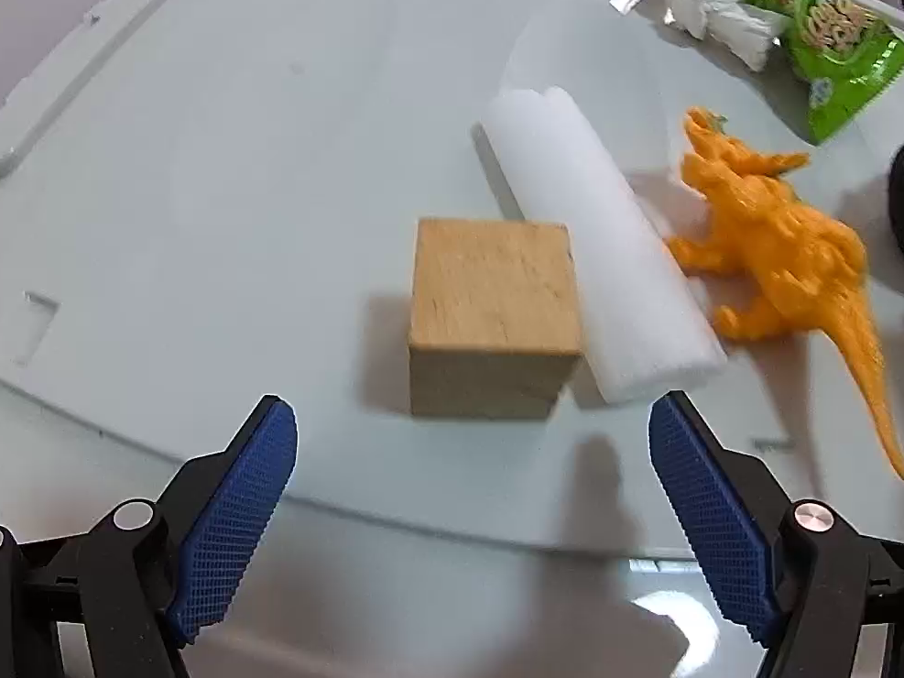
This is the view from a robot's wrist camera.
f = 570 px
If the image were mirrored left-to-right, which side would the wooden block @ <495, 297> be on relative to the orange toy dinosaur, right or left?
Answer:
right
Between saying the orange toy dinosaur is on the photo's right and saying it is on the photo's left, which is accurate, the first or the second?
Answer:
the first
Should someone behind the camera, looking the same way, grab the green snack bag @ <845, 49> with their left or right hand to avoid reaching across their body?
Answer:
right
